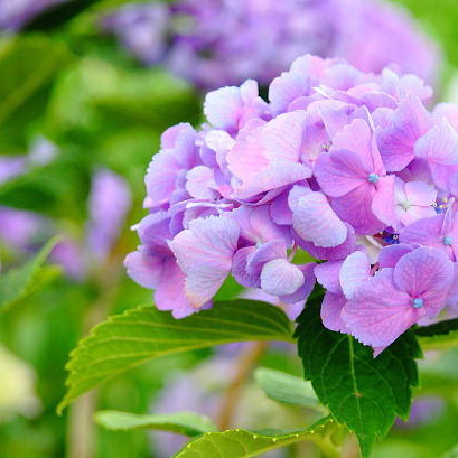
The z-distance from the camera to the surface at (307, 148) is 49.4 cm.
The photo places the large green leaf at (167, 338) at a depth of 52.4 cm.
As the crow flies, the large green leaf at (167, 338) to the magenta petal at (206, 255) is 5.3 cm.
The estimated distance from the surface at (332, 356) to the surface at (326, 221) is 5.8 cm.
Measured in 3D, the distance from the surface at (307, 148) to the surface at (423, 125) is 4.4 cm.
